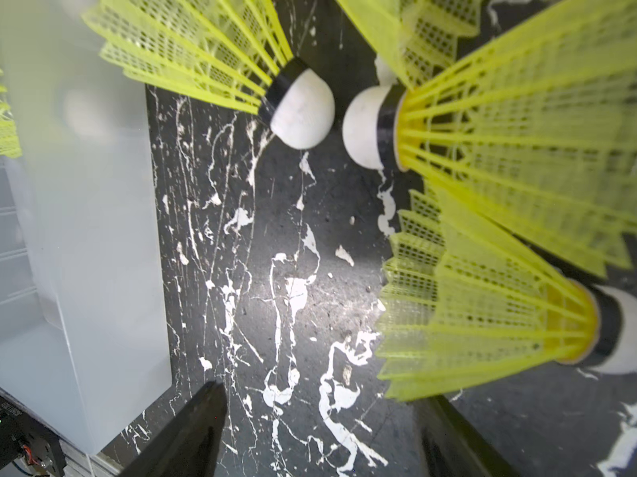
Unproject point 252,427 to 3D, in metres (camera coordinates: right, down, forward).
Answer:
(-0.048, 0.126, 0.190)

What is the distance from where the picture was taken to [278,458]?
7.41 inches

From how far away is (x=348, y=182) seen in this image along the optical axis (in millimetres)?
120

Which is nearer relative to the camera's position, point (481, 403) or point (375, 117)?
point (375, 117)

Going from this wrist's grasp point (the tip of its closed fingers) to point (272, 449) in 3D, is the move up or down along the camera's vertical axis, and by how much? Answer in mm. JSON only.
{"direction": "down", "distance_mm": 88}

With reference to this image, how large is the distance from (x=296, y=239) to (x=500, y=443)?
13.2 cm

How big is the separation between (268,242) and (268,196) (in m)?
0.02

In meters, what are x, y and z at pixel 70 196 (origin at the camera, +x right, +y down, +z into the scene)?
(-0.119, -0.019, 0.128)

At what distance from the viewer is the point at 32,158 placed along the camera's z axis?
0.11 metres

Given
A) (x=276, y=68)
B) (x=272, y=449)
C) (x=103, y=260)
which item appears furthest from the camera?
(x=272, y=449)

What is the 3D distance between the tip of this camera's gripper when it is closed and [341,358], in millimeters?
53

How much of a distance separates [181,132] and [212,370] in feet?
0.49

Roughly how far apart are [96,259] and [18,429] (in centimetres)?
44.8

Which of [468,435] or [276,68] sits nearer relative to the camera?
[468,435]

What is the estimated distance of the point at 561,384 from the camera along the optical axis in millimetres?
108

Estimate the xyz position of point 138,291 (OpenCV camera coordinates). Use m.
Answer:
(-0.115, 0.032, 0.170)

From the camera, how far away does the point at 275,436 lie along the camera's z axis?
18.3cm

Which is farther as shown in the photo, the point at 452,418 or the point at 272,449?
the point at 272,449

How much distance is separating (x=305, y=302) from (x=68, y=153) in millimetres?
131

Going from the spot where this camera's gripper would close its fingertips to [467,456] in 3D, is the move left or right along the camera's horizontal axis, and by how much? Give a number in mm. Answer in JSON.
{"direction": "right", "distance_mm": 37}

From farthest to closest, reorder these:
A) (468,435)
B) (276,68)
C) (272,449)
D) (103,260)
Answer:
(272,449) > (103,260) > (276,68) > (468,435)

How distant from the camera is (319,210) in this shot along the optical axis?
0.13 m

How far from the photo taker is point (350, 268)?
130mm

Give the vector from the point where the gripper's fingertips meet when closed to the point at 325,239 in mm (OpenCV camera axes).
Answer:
(3, -51, 37)

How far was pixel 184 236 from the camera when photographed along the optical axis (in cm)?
16.7

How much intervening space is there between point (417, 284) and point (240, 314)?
0.351 feet

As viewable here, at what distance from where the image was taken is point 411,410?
13.7cm
